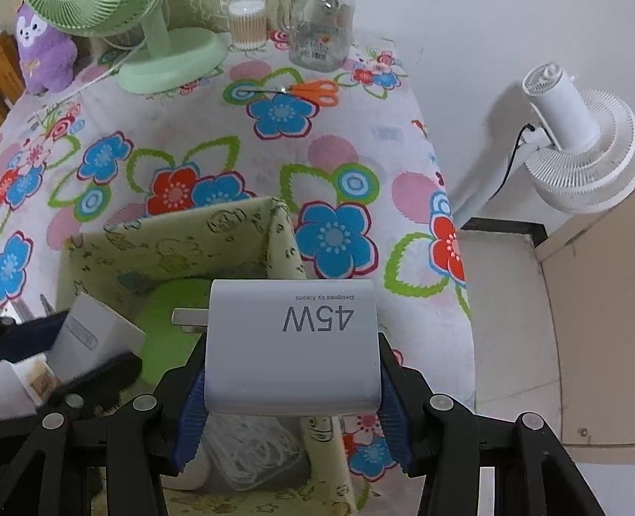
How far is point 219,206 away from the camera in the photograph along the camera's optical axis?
18.3cm

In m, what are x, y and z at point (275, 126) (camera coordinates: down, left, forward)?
(-0.150, 0.046, 0.344)

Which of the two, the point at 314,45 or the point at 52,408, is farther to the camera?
the point at 314,45

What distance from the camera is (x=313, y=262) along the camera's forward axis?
28.2cm

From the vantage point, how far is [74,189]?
0.960ft

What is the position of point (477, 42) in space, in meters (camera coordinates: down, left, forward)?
(-0.405, -0.313, 0.455)

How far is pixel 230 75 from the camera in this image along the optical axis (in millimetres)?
381

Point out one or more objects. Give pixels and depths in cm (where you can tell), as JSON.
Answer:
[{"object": "clear bag", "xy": [254, 456]}, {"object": "white fan", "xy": [584, 146]}, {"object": "flowered tablecloth", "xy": [201, 125], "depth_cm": 33.8}]

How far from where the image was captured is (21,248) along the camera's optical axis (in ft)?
0.844

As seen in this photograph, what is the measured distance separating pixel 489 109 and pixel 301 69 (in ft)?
1.570

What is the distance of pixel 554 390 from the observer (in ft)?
3.119

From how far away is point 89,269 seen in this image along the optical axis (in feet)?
0.612

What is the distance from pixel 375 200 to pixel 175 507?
31.3 centimetres

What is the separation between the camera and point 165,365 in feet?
0.645

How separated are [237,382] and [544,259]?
1.414 meters

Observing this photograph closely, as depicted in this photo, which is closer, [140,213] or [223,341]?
[223,341]

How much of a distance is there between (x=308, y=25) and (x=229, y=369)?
0.405 metres
